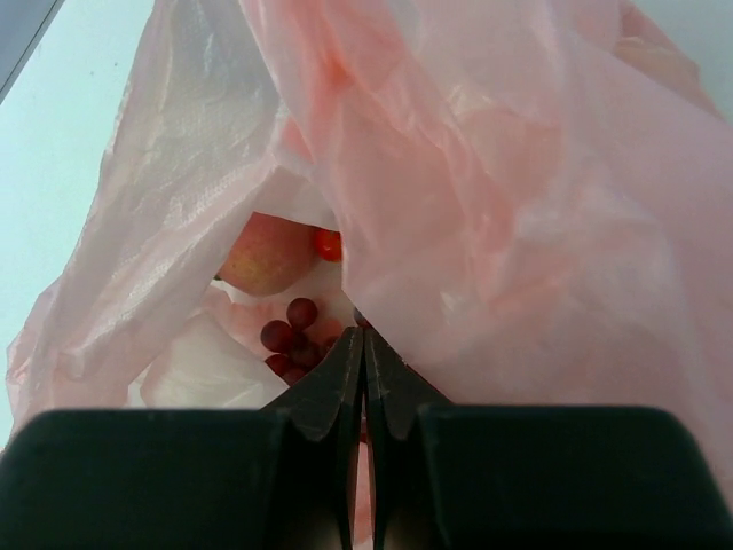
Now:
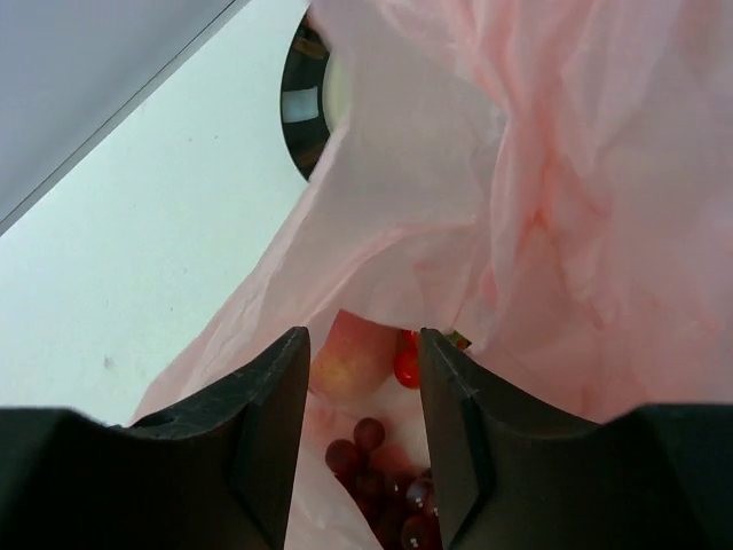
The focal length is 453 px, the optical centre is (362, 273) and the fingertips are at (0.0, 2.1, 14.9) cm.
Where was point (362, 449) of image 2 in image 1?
[296, 327]
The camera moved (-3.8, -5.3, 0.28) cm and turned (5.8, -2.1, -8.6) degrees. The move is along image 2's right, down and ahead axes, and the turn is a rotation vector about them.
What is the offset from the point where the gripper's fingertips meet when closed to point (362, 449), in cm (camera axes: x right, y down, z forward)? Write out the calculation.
Match in image 1: (296, 327)
Lens distortion: small
With the camera's turn undone = (296, 327) rotated by (-5.8, 2.1, 8.6) degrees = (301, 364)
Disparity in y = 364 - 449 = -85 px
Pixels from centre = 364 - 273 = 91 px
Depth = (focal length × move down - pixels from centre × move ahead) / disparity = (453 × (-5.3) - 91 × 0.28) / (-85) = (-2400.9 - 25.48) / (-85) = -2426.38 / (-85) = 28.5 cm
Right of the camera = (x - centre x) × depth / focal length = (362 - 362) × 28.5 / 453 = 0.0 cm
Down from the camera = (y - centre y) × depth / focal length = (449 - 273) × 28.5 / 453 = 11.1 cm
Offset = (right, down, depth) - fingertips = (0.0, 11.1, 28.5) - (0.0, 2.1, 14.9) = (0.0, 9.0, 13.6) cm
If I closed now, would that point be between the fingertips? no
